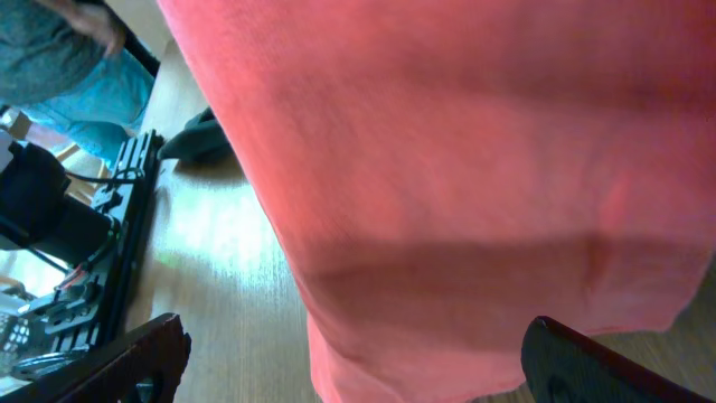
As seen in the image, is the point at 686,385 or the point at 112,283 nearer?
the point at 686,385

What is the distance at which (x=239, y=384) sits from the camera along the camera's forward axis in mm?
290

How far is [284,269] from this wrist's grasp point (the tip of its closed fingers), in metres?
0.25

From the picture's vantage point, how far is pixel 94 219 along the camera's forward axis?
0.39 metres

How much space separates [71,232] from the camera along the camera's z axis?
1.229 feet

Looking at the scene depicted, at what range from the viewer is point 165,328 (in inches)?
3.31

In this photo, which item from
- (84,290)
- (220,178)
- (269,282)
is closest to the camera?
(269,282)

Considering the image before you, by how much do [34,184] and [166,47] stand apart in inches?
22.36

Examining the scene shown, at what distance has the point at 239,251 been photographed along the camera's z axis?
37.1 centimetres

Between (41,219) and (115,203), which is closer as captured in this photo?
(41,219)

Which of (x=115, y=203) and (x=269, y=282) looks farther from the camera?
(x=115, y=203)

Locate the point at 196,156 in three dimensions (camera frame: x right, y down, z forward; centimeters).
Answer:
(-20.0, -5.6, 45.8)

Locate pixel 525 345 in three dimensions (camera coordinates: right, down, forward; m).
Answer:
(0.045, 0.038, 0.095)

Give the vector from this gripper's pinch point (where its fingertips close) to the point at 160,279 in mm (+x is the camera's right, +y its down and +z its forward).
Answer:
(-210, 50, 296)

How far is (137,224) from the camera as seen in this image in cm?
44.7

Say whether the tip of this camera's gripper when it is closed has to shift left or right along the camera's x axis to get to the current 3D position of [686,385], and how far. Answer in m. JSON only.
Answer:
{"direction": "right", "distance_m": 0.183}

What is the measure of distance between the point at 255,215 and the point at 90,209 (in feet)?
0.60

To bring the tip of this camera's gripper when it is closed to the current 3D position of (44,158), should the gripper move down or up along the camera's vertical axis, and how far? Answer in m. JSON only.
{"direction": "up", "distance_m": 0.075}

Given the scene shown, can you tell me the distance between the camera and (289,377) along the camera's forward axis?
0.28 m

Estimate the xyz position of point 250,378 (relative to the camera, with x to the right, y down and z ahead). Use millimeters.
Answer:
(-84, 143, 290)

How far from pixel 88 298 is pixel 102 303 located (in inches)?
0.62

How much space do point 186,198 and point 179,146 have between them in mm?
65

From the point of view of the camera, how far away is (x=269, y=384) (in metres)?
0.28

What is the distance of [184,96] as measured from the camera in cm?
61.6

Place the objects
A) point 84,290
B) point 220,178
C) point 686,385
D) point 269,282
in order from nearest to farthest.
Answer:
point 686,385 → point 269,282 → point 84,290 → point 220,178

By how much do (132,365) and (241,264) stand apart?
0.30m

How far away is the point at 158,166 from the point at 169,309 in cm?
24.4
